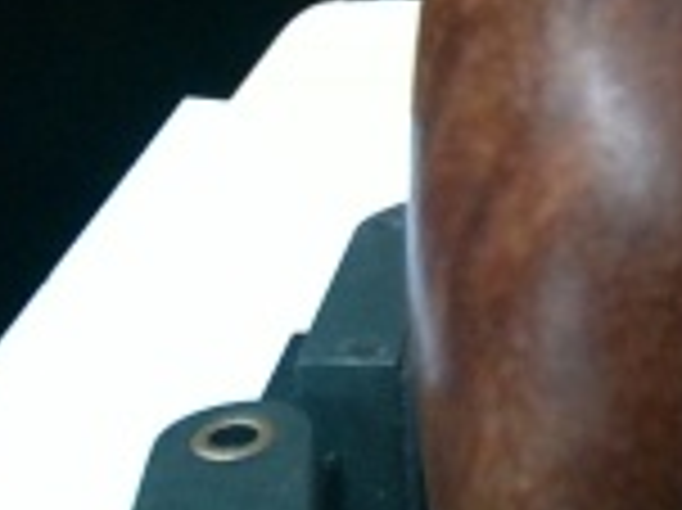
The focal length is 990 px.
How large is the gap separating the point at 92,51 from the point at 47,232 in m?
0.22

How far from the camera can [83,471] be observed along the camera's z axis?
424 mm

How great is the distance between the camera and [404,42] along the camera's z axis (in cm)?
49.4

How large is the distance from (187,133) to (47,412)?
6.40 inches

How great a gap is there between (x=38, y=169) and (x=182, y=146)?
75.5 cm

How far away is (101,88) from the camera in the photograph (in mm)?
1266

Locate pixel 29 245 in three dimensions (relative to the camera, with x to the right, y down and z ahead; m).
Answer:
(-0.358, -0.012, 1.253)

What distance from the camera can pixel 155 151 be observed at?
0.55 metres

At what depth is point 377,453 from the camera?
0.261 feet

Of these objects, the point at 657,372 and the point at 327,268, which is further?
the point at 327,268

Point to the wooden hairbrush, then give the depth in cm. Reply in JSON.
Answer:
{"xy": [584, 209], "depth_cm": 5.3}

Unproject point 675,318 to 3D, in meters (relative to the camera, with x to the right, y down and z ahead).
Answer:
(0.018, 0.003, 0.051)

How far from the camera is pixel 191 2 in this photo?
1321 millimetres

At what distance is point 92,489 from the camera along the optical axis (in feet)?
1.36

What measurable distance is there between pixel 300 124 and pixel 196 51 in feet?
2.91

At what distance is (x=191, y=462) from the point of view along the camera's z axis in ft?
0.24

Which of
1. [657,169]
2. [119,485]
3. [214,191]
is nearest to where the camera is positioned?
[657,169]

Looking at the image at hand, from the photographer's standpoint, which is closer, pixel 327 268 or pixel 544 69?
pixel 544 69
